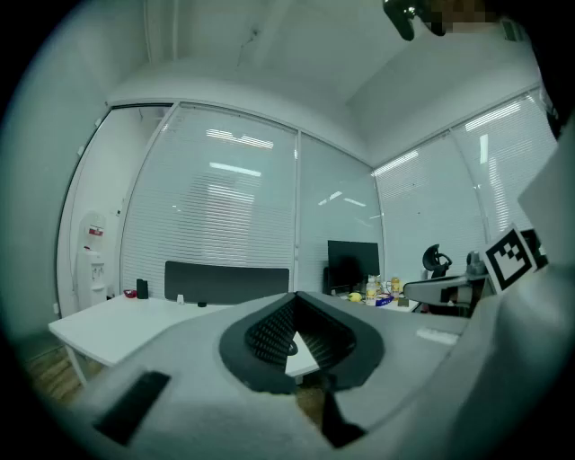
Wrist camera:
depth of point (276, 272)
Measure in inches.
34.2 inches
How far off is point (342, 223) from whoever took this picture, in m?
1.241 meters
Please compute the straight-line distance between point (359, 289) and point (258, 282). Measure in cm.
87.1 centimeters
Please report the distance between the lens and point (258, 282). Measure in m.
0.812 meters
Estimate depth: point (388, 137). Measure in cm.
141.4 centimeters
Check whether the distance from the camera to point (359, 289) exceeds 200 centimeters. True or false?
false
